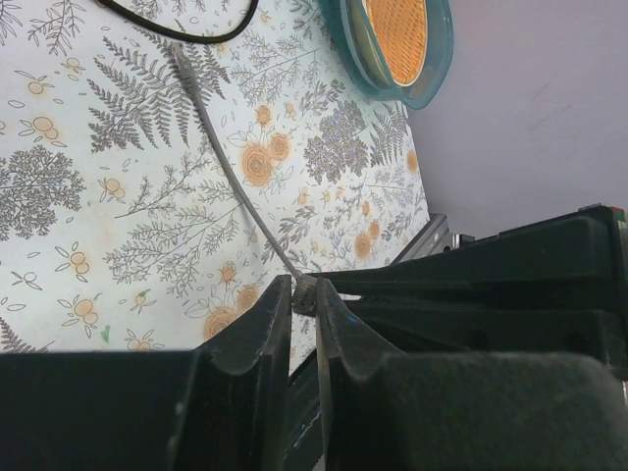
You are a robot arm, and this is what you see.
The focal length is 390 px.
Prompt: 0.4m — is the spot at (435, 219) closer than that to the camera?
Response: no

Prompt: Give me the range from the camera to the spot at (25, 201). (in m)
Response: 0.254m

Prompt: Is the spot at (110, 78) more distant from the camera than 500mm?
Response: no

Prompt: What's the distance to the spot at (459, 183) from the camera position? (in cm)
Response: 72.8cm

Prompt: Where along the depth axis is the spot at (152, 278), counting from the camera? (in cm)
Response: 32.2cm

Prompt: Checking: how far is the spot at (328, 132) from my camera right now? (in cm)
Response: 49.9cm

